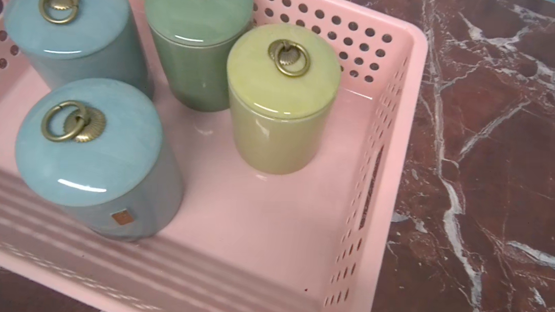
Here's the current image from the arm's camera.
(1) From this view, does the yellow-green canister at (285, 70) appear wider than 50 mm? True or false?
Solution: True
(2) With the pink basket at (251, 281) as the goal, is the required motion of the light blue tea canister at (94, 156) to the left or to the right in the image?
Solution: Right
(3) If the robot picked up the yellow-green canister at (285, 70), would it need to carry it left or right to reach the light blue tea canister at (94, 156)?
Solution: Left
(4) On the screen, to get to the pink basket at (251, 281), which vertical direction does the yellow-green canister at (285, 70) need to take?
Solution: Down
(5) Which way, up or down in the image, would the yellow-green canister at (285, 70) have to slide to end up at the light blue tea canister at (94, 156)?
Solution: Down
